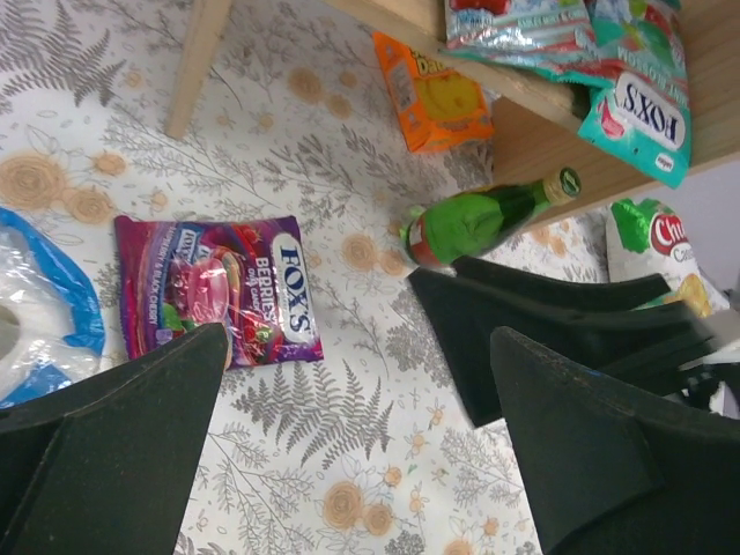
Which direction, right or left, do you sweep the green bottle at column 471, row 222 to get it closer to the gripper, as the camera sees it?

left

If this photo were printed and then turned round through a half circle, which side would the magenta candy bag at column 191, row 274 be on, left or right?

right

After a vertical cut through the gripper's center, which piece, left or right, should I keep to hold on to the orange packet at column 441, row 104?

right

